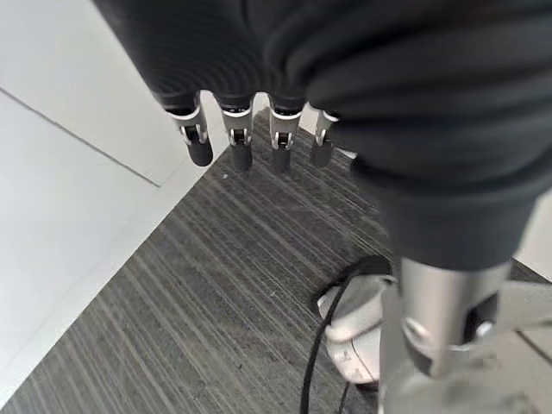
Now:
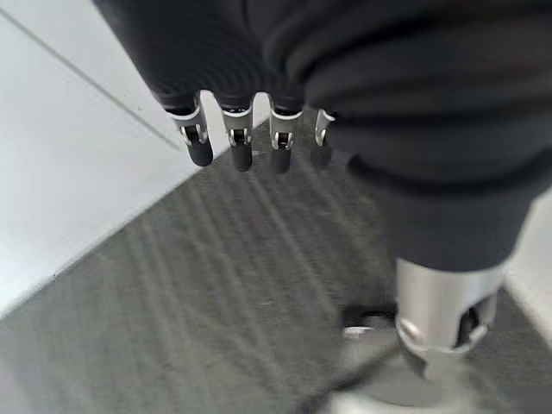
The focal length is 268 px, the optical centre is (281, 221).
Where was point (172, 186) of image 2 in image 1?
[156, 223]
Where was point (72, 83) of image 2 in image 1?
[62, 146]
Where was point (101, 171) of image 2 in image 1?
[91, 222]
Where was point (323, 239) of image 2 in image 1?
[304, 226]
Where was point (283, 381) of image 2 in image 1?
[307, 354]
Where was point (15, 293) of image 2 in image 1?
[16, 376]
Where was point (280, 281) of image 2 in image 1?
[279, 272]
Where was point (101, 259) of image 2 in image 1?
[102, 310]
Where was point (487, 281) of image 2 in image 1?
on the gripper
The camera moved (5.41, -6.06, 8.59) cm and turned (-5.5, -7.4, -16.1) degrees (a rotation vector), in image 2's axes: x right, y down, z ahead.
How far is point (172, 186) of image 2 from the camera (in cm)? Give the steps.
In image 1: (156, 223)
Lens distortion: small
With the camera's turn undone = (156, 223) rotated by (5.5, 7.4, 16.1) degrees = (202, 169)
Parallax in x = 202 - 172 = 30 px
Pixels from centre = 202 - 281 = -79 px
Depth = (focal length · move right - pixels from centre · move ahead) / parallax = (268 · 5.41 - (-79) · 8.59) / 30 = (1449.88 - (-678.61)) / 30 = 2128.49 / 30 = 70.9 cm
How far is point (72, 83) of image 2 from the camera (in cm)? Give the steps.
In image 1: (62, 146)
Lens distortion: small
With the camera's turn undone = (62, 146) rotated by (5.5, 7.4, 16.1) degrees = (137, 74)
Parallax in x = 137 - 72 = 65 px
Pixels from centre = 137 - 281 = -144 px
Depth = (focal length · move right - pixels from centre · move ahead) / parallax = (268 · 5.41 - (-144) · 8.59) / 65 = (1449.88 - (-1236.96)) / 65 = 2686.84 / 65 = 41.3 cm
